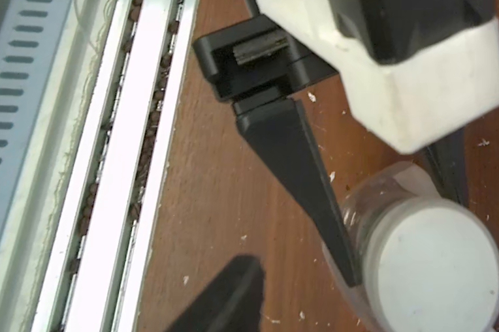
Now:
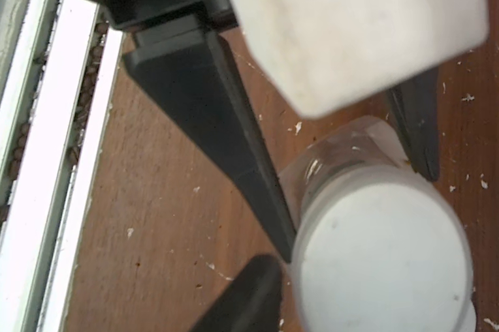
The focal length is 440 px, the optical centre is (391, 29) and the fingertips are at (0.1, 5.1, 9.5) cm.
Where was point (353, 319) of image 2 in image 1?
[417, 309]
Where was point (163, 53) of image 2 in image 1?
[264, 117]
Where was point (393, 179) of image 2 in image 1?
[440, 205]
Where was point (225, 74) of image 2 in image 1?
[306, 131]
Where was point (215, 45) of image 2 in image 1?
[299, 109]
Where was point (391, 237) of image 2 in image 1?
[441, 246]
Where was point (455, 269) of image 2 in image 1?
[490, 270]
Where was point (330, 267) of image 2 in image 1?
[399, 270]
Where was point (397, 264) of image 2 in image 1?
[447, 267]
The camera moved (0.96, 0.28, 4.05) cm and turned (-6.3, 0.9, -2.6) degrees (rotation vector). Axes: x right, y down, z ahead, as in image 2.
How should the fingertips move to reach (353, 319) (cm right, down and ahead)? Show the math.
In image 1: (417, 309)
Lens distortion: small
Corrected for the turn = (417, 309) rotated by (6.3, -0.9, 2.6) degrees = (398, 246)
Disparity in y = 246 - 319 = -73 px
Pixels from centre = 246 - 29 = 217 px
Depth = (focal length * move down - pixels from centre * move ahead) / disparity = (440 * 0.28 - 217 * 4.05) / (-73) = (123.2 - 878.85) / (-73) = -755.65 / (-73) = 10.4 cm
Right of the camera: about -0.9 cm
Down from the camera: about 6.4 cm
From the fingertips = (right, down, depth) - fingertips = (-0.9, 6.4, 10.4) - (0.1, 5.1, 9.5) = (-1.0, 1.3, 0.9) cm
Between the fingers? maybe
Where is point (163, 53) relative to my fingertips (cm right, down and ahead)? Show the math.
In image 1: (264, 117)
Lens distortion: small
Corrected for the turn = (264, 117) rotated by (6.3, -0.9, 2.6) degrees = (256, 62)
Disparity in x = 256 - 163 = 93 px
Pixels from centre = 256 - 391 = -135 px
Depth = (focal length * move right - pixels from centre * move ahead) / disparity = (440 * 0.96 - (-135) * 4.05) / 93 = (422.4 - (-546.75)) / 93 = 969.15 / 93 = 10.4 cm
Right of the camera = (x - centre x) * depth / focal length = (163 - 391) * 10.4 / 440 = -5.4 cm
Down from the camera = (y - centre y) * depth / focal length = (53 - 29) * 10.4 / 440 = 0.6 cm
From the fingertips = (right, down, depth) - fingertips = (-5.4, 0.6, 10.4) - (0.1, 5.1, 9.5) = (-5.5, -4.5, 0.9) cm
Between the fingers? no
